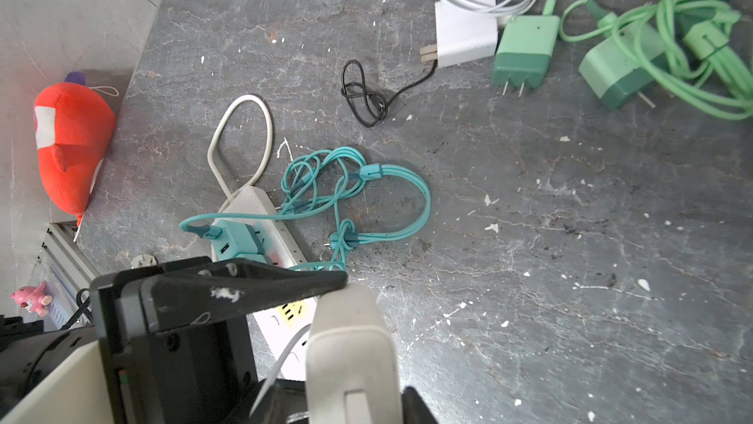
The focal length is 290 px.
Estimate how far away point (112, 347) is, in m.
0.117
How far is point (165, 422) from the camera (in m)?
0.114
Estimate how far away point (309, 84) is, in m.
0.355
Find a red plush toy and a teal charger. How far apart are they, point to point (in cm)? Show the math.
Red plush toy: at (72, 143), depth ≈ 46.1 cm
Teal charger: at (236, 239), depth ≈ 29.6 cm
Difference in the image plane ≈ 35.0 cm
Depth difference = 46.1 − 29.6 = 16.5 cm
Total distance = √(difference in the image plane² + depth difference²) = √(35.0² + 16.5²) = 38.7 cm
